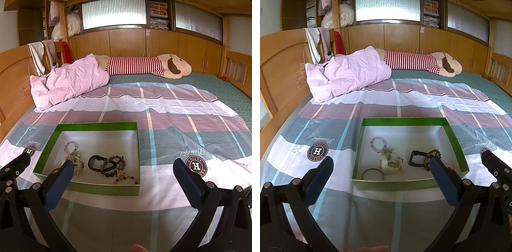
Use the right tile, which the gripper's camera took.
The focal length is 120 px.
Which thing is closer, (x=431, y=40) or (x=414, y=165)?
(x=414, y=165)

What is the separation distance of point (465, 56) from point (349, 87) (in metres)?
1.433

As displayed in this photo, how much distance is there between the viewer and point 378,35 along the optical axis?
97.4 centimetres

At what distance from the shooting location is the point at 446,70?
2.952ft

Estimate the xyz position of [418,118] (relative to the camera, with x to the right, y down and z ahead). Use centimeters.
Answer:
(10.3, -2.3, 36.7)

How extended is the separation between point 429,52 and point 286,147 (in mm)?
1470

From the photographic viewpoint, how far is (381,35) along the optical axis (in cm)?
97.0

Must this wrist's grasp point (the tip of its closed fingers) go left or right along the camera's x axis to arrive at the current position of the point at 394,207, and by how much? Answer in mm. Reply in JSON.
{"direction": "right", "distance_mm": 28}

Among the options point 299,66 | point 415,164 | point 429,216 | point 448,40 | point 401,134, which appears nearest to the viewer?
point 429,216

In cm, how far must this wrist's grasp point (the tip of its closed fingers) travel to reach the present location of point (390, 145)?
24.7

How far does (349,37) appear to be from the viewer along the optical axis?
0.965 metres

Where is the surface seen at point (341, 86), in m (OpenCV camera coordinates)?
(-0.237, -0.212, 0.588)

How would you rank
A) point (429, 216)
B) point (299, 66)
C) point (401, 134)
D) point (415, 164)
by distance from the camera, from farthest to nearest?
point (299, 66), point (401, 134), point (415, 164), point (429, 216)

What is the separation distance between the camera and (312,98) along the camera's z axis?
59.7 cm

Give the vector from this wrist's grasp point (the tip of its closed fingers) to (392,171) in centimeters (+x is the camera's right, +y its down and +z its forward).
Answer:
(2.2, 8.4, 15.8)

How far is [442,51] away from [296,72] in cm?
140.8

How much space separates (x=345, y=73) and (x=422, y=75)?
62.4 cm

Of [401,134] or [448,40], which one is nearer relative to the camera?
[401,134]

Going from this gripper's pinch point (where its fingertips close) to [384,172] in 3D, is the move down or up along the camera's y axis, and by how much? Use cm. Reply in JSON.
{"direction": "down", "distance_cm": 8.9}

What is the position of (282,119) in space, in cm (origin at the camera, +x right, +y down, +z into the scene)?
(-48.8, -2.5, 40.4)

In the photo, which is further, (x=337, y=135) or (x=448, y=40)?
(x=448, y=40)

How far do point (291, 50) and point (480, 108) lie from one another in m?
1.114

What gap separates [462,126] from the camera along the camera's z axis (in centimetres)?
42.9

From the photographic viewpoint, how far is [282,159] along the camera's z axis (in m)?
0.301

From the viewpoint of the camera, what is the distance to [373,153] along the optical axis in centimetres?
35.4

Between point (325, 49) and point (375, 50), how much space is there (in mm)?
393

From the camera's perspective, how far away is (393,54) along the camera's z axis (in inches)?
37.73
